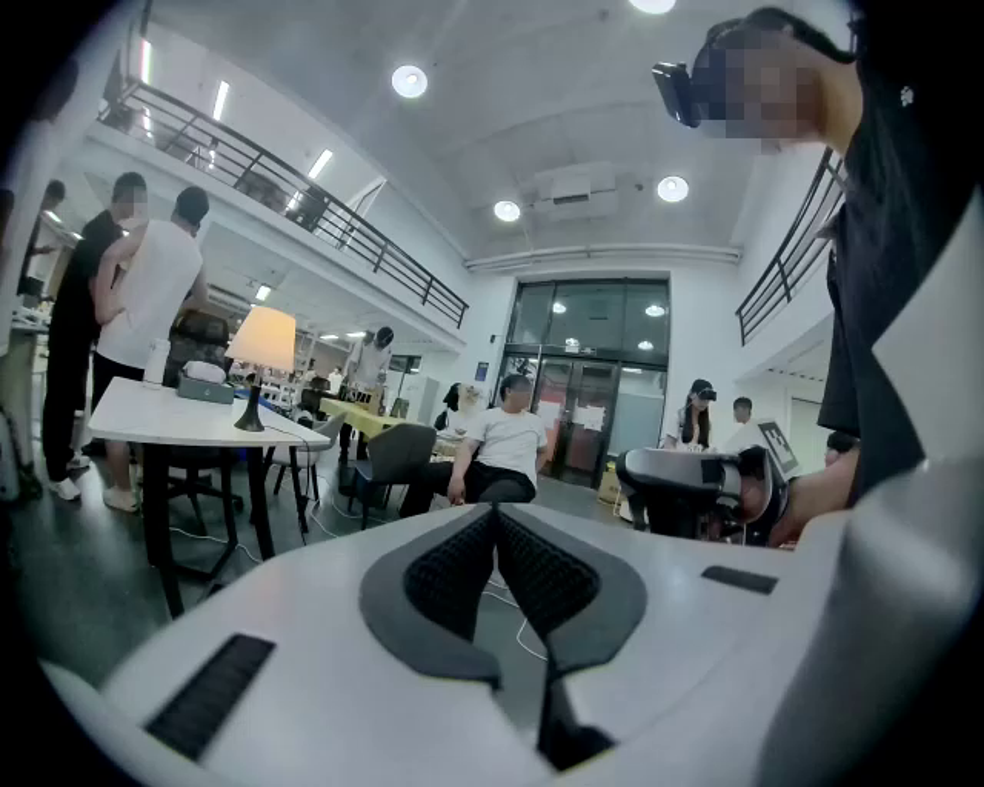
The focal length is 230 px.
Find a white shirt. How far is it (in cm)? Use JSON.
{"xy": [511, 438], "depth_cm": 149.3}
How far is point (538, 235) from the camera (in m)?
4.539
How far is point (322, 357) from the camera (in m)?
4.721
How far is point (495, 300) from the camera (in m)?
5.235
